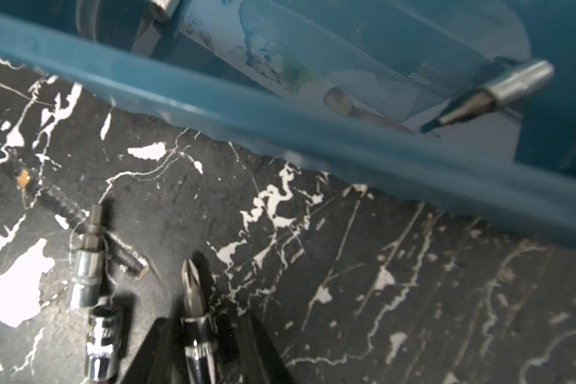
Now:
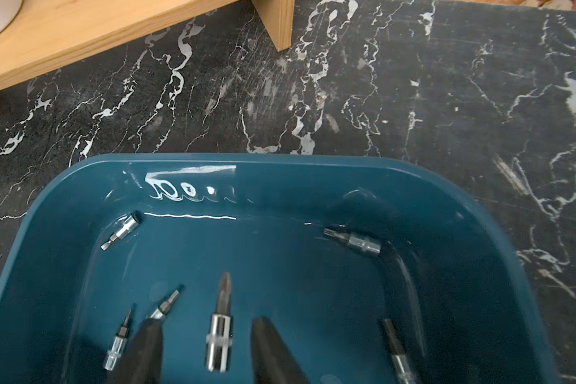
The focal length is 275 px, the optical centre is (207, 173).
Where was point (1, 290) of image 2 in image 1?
out of view
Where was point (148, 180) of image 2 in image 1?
out of view
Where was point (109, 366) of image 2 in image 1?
[155, 10]
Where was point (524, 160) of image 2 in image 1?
out of view
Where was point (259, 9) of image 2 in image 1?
out of view
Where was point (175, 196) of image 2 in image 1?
out of view
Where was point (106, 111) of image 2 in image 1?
out of view
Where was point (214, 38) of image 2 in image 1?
out of view
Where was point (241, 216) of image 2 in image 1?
out of view
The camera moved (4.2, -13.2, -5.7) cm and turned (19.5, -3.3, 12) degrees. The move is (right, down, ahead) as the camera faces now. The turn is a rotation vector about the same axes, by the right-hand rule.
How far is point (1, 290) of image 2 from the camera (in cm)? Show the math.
Same point in image 1: out of view, so can't triangulate
Depth by eye ≈ 15.3 cm
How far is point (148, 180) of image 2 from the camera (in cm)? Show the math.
Same point in image 1: out of view, so can't triangulate
Depth by eye ≈ 18.7 cm
